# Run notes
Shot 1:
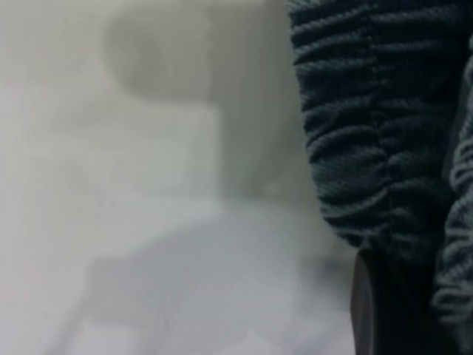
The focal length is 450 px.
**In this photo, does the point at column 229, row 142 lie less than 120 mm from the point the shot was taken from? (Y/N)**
N

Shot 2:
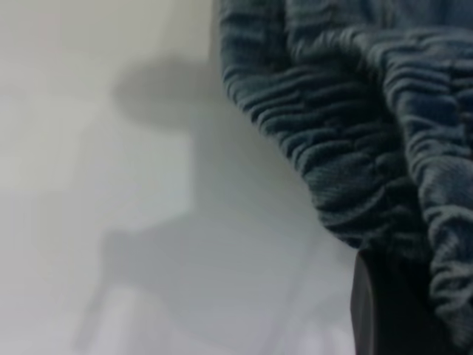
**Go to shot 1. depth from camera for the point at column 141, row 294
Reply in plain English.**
The point at column 141, row 294 lies at roughly 158 mm from the camera.

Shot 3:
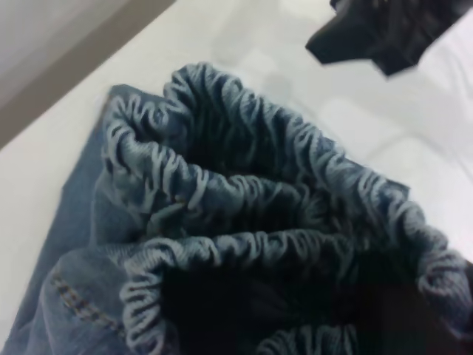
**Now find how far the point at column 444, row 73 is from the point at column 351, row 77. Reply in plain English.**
The actual distance between the point at column 351, row 77 and the point at column 444, row 73 is close to 110 mm.

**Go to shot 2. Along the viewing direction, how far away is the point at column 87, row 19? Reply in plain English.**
Along the camera's viewing axis, the point at column 87, row 19 is 198 mm out.

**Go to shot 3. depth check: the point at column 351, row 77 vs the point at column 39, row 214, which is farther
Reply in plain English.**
Comparing the point at column 39, row 214 and the point at column 351, row 77, the more distant object is the point at column 351, row 77.

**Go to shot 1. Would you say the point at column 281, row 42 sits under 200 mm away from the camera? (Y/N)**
Y

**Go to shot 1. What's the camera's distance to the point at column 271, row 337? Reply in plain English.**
Looking through the camera, the point at column 271, row 337 is about 165 mm away.

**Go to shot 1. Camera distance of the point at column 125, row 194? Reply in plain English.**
The z-distance from the camera to the point at column 125, row 194 is 151 mm.

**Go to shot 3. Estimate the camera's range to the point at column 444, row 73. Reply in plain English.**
The estimated depth of the point at column 444, row 73 from the camera is 473 mm.

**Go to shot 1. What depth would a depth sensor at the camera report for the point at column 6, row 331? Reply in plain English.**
The point at column 6, row 331 appears at a camera distance of 155 mm.

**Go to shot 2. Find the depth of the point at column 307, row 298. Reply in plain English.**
The point at column 307, row 298 sits 228 mm from the camera.

